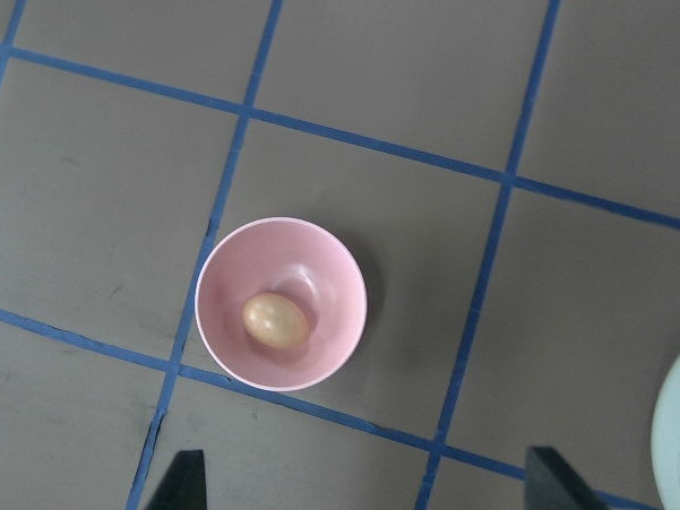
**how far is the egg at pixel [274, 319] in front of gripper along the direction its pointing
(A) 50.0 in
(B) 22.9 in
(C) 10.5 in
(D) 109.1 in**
(C)

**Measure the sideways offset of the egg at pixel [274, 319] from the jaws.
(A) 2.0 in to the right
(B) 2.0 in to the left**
(B)

